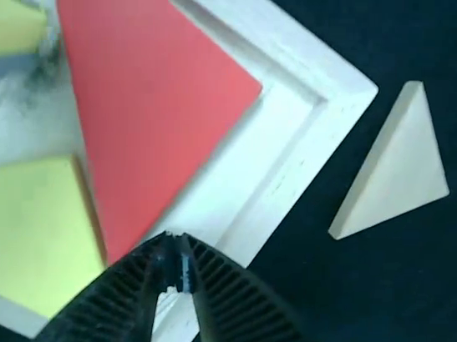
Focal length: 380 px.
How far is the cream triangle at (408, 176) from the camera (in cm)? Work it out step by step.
Physical size ≈ 2.6 cm
Opposite edges: (367, 155), (445, 195)
Size in pixels = sqrt((445 - 367)^2 + (195 - 155)^2) = 88 px
Distance from the camera = focal length * physical size / size in pixels = 380 * 2.6 / 88 = 11.2 cm
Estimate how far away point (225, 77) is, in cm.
10.6
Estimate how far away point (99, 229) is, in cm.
12.1
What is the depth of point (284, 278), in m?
0.13
